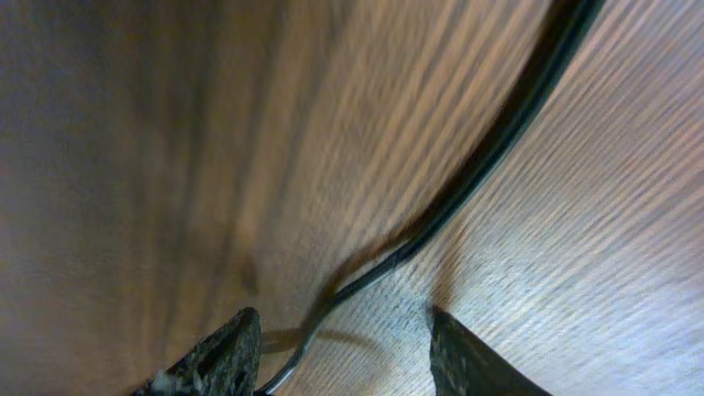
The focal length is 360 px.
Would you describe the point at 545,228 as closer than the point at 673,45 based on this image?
No

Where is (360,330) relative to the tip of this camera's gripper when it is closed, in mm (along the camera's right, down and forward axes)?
(4, 5, 12)

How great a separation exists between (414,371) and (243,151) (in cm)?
9.1

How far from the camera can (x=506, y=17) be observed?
53 mm

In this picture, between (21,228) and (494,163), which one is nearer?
(494,163)

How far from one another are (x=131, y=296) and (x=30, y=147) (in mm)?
54

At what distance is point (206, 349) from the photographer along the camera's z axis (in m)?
0.069

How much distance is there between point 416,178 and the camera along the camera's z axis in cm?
7.2

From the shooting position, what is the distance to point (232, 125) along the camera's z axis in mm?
71

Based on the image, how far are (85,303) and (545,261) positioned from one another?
0.142 meters

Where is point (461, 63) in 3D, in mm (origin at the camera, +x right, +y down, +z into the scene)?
(18, -22, 58)

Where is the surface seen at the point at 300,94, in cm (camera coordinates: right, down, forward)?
(-0.9, -1.9, 6.5)

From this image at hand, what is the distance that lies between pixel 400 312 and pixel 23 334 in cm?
15.3

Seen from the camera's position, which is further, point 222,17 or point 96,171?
point 96,171

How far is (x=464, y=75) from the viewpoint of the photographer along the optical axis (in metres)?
0.059

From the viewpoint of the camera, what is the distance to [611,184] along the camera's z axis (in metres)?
0.067

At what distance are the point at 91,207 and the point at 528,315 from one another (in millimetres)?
116

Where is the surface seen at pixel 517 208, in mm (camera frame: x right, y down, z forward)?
(35, 2, 73)

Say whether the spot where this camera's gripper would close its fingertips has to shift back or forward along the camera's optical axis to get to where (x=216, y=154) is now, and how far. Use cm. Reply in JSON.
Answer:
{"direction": "back", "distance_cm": 2.0}

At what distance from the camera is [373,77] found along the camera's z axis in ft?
0.200

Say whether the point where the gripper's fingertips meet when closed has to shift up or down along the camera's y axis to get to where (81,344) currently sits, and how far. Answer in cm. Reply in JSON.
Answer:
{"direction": "down", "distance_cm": 2.4}

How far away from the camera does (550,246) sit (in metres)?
0.078

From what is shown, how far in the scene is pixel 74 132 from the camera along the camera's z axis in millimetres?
77

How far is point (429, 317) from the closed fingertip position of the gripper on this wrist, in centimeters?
2.3

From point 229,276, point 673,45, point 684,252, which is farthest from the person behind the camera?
point 229,276

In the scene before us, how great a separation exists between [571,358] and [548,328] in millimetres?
16

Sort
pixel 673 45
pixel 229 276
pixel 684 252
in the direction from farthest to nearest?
pixel 229 276 → pixel 684 252 → pixel 673 45
